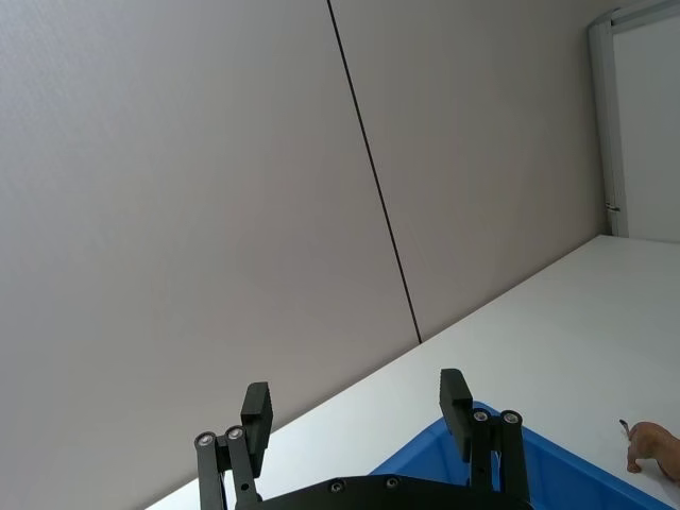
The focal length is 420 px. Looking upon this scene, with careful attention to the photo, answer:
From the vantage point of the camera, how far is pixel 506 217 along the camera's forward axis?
66.5 centimetres

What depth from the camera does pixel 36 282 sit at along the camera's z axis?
0.39m

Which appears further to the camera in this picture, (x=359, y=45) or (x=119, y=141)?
(x=359, y=45)

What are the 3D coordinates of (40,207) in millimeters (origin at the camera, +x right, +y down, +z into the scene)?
(-279, -38, 385)

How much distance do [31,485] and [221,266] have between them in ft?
0.93

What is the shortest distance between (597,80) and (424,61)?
342 mm

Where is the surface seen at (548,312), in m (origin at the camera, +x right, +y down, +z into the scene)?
(0.295, 0.091, 0.594)

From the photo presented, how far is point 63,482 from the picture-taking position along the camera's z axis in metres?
0.43

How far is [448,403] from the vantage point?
17.0 centimetres

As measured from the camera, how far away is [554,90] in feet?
2.20

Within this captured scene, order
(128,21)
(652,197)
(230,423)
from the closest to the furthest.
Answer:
(128,21) → (230,423) → (652,197)

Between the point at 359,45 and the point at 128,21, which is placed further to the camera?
the point at 359,45

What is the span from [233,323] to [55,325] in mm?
174

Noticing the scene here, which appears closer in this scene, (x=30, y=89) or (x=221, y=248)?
(x=30, y=89)

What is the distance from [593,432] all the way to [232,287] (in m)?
0.40

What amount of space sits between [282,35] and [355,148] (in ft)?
0.50

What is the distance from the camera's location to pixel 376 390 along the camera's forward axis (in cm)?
54.3

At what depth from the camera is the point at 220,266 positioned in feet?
1.54

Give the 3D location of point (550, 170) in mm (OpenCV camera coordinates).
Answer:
(348, -131, 695)

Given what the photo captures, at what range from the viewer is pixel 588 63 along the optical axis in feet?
2.28

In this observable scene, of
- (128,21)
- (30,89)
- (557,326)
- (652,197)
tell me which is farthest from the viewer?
(652,197)

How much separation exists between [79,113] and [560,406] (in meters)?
0.56

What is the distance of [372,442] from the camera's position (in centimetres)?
46.3
